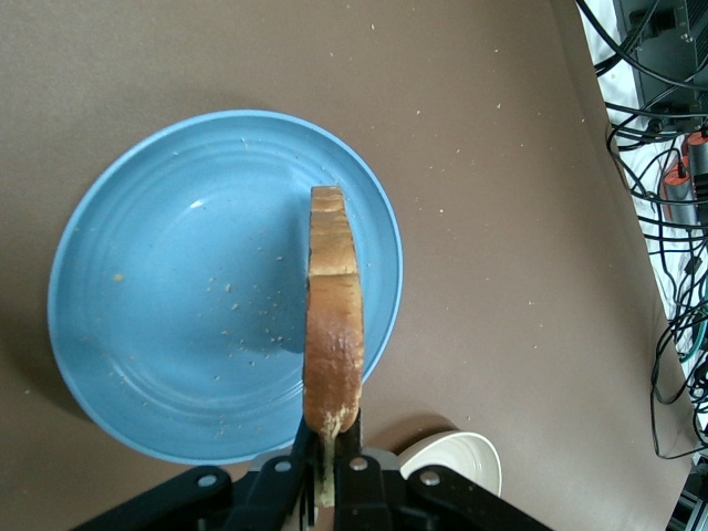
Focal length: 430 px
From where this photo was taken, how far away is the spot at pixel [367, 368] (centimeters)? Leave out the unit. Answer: 30.1
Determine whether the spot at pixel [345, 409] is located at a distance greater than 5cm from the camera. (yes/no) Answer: Yes.
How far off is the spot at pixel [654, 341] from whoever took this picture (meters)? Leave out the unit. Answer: 0.690
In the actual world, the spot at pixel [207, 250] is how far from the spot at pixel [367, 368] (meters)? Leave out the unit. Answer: 0.138
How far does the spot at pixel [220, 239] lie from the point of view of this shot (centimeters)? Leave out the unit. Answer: 23.4
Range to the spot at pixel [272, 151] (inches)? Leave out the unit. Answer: 9.4
